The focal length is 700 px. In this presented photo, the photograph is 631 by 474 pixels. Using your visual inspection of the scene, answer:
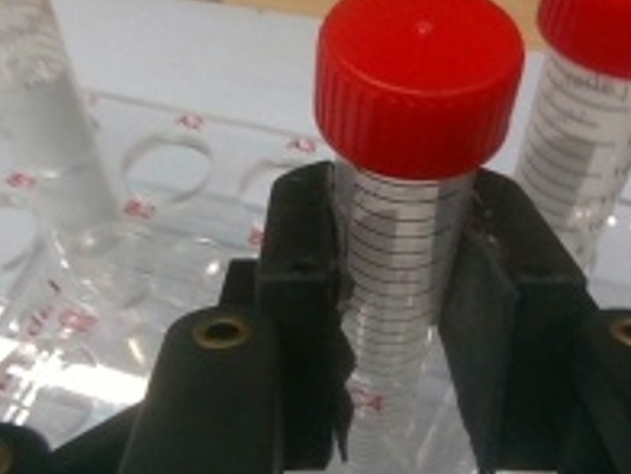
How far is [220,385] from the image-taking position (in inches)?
2.46

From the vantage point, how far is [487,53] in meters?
0.056

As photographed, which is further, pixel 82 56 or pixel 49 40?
pixel 82 56

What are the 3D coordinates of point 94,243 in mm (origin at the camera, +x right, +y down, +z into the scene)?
(-41, 1, 130)

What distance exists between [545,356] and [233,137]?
0.085 m

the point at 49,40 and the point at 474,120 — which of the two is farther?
the point at 49,40

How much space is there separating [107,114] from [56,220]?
0.085 feet

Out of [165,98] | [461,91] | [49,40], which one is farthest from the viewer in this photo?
[165,98]

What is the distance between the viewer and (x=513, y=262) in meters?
0.073

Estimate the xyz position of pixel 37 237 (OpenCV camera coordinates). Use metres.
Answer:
(-0.050, 0.000, 0.127)

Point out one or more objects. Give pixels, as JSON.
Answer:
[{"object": "tube", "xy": [407, 237]}]

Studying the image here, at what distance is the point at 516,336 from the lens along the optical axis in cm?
7.3

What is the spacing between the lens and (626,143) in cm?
9.2

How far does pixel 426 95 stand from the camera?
53 millimetres

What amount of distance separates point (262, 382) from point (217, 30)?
9.17 inches

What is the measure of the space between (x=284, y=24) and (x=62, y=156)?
0.163 metres

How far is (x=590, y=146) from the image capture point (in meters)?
0.094

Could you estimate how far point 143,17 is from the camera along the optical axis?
10.91 inches
